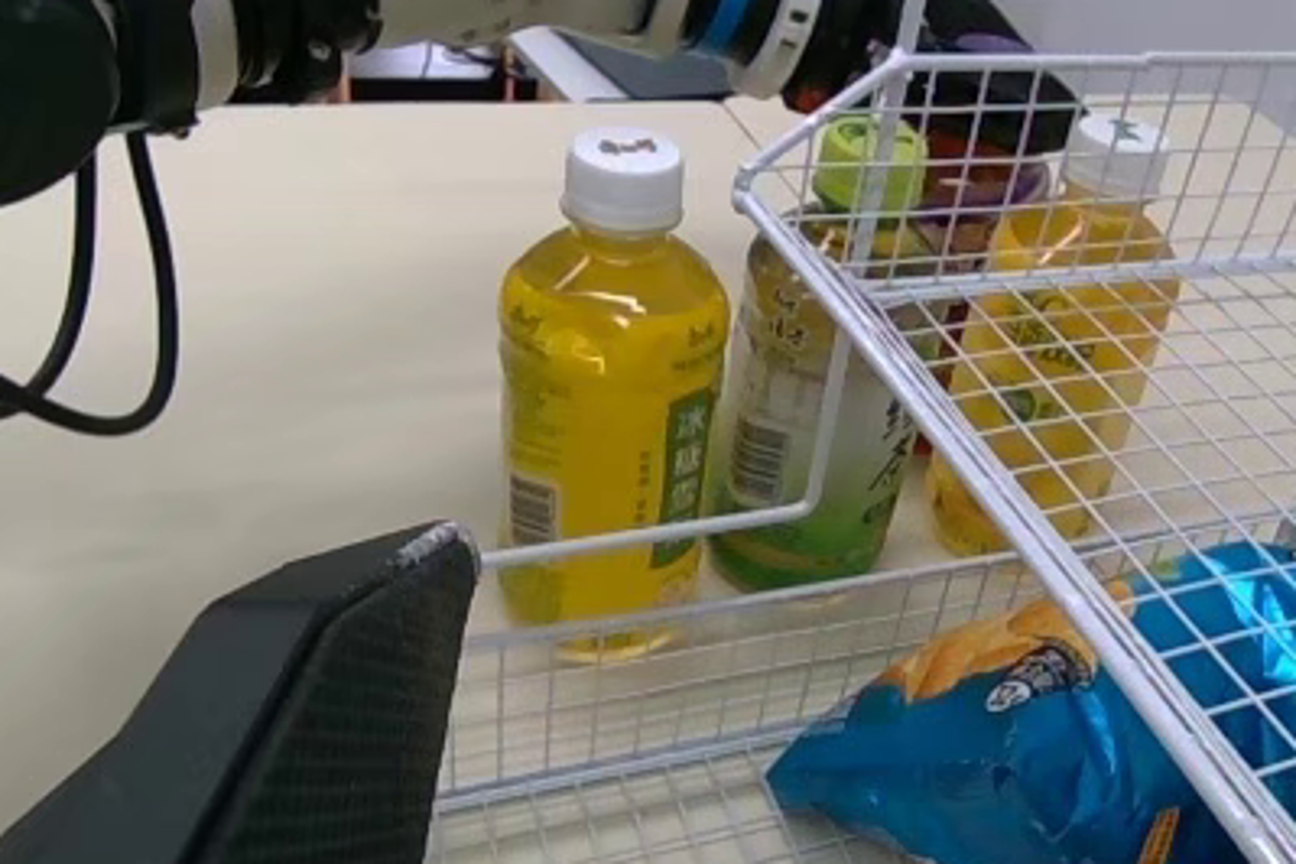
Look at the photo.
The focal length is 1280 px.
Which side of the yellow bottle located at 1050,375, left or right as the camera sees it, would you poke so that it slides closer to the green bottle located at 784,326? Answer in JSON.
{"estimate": "right"}

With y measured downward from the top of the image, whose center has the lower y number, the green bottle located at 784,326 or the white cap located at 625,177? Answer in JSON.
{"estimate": "the white cap"}

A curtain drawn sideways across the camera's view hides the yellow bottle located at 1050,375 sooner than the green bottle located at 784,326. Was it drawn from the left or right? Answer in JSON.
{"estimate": "right"}

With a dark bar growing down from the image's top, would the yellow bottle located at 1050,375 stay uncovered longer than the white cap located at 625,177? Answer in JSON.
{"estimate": "yes"}

